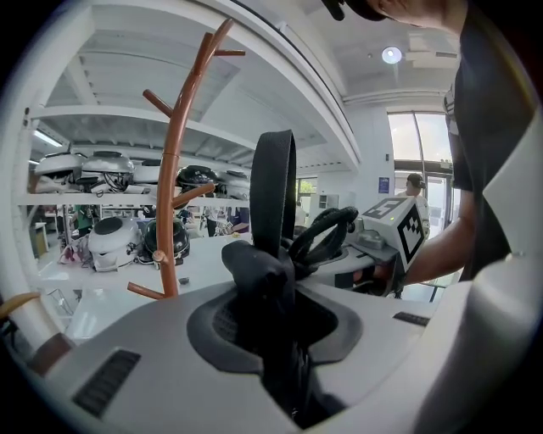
Of the backpack strap at (268, 187) and the coat rack at (175, 170), the one in front from the camera's view is the backpack strap.
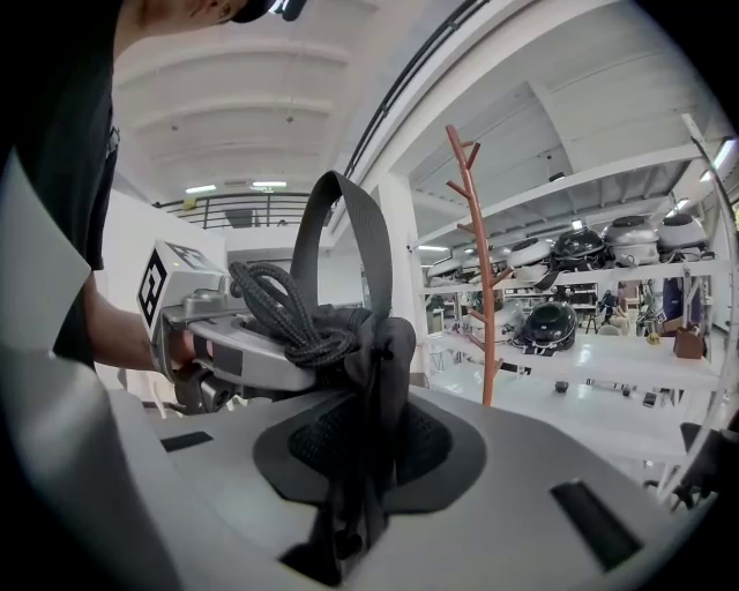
Of point (341, 282) and point (323, 356), the one in front from the camera's view is point (323, 356).
